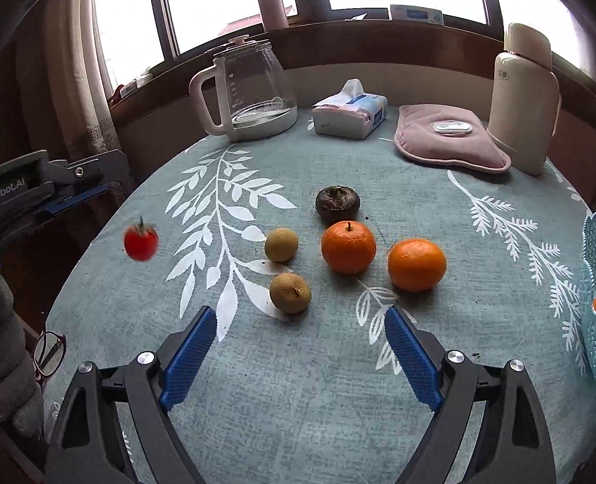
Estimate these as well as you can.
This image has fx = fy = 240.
Measured from the camera, the point at 408,201 is 220mm away.
The depth of the point at 294,49 is 441mm.
The z-distance from the camera to the point at 224,152 is 379mm.
